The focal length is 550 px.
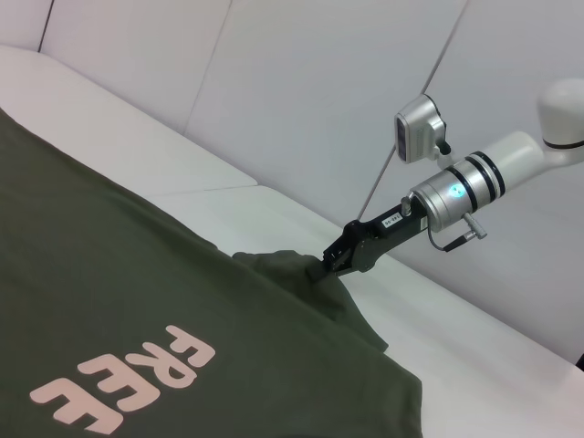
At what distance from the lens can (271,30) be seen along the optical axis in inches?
37.55

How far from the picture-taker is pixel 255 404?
0.416 m

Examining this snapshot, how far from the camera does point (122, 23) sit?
42.63 inches

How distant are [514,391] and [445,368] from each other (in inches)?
3.62

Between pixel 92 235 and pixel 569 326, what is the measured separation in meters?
0.675

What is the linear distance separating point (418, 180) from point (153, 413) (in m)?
0.626

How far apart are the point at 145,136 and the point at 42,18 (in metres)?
0.404

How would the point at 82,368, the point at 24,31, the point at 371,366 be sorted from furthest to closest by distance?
1. the point at 24,31
2. the point at 371,366
3. the point at 82,368

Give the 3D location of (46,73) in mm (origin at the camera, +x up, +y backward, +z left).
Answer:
(277, -1040, 442)

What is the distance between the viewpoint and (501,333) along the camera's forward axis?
799 mm

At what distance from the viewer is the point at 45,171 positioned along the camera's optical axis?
0.640 metres

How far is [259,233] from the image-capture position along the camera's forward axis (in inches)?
29.67

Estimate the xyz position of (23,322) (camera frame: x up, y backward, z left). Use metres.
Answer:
(-0.070, -0.392, 0.183)

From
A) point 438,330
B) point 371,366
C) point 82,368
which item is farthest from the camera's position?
point 438,330

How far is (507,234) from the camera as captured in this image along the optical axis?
2.743 feet

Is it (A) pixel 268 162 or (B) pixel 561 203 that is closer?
(B) pixel 561 203

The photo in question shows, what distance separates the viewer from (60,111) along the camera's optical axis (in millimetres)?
873

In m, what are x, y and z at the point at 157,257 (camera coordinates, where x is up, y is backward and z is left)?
(-0.036, -0.561, 0.129)

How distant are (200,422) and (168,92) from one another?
31.67 inches

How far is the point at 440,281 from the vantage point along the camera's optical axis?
88.8 centimetres

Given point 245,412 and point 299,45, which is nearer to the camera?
point 245,412

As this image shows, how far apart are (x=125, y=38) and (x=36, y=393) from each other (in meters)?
0.892

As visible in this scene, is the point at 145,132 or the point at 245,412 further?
the point at 145,132
